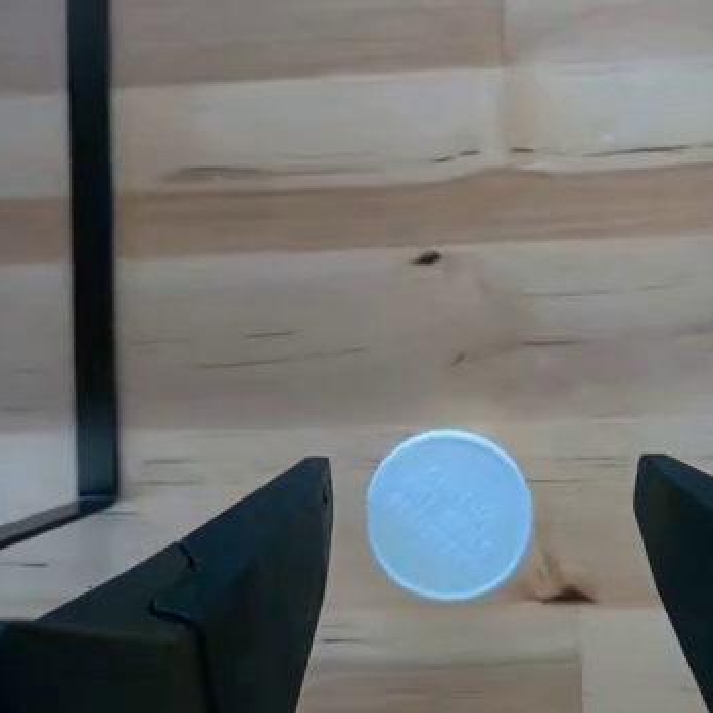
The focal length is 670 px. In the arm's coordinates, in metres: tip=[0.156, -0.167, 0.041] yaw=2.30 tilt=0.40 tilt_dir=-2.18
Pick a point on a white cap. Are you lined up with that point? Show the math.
White cap: pixel (448, 501)
Spot straight below the gripper: (497, 481)
Offset right in the picture ≈ -0.008 m
Offset up in the picture ≈ -0.003 m
Picture right, in the arm's axes = (cos(yaw), sin(yaw)) = (cos(2.30), sin(2.30)) = (-0.666, 0.746)
Picture up, in the arm's axes = (-sin(yaw), cos(yaw)) = (-0.746, -0.666)
Move = offset right · picture right + offset up · picture up = -0.008 · (-0.666, 0.746) + (-0.003) · (-0.746, -0.666) = (0.008, -0.004) m
Target = tip + move = (0.156, -0.167) + (0.008, -0.004) = (0.164, -0.171) m
Distance to move = √(0.008² + (-0.004)²) = 0.009 m
Lined up (within 0.02 m)? 0.009 < 0.02, so yes
